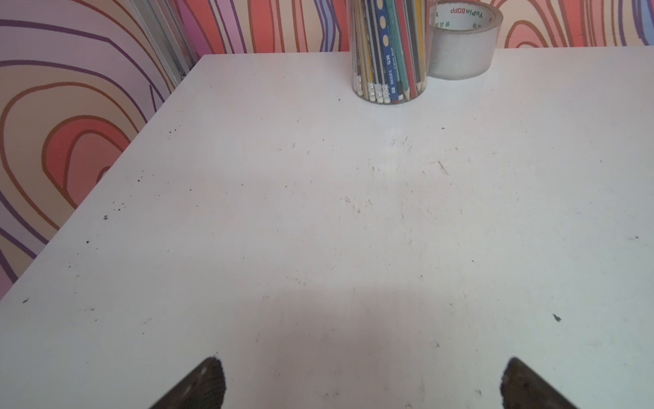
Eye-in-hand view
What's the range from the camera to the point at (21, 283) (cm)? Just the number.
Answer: 21.7
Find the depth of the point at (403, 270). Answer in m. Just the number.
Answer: 0.180
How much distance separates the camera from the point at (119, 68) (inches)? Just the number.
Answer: 13.4
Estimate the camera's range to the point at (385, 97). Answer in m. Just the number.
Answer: 0.288
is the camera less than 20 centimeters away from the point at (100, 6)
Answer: No
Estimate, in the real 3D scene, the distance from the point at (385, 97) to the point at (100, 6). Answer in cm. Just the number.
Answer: 30.4
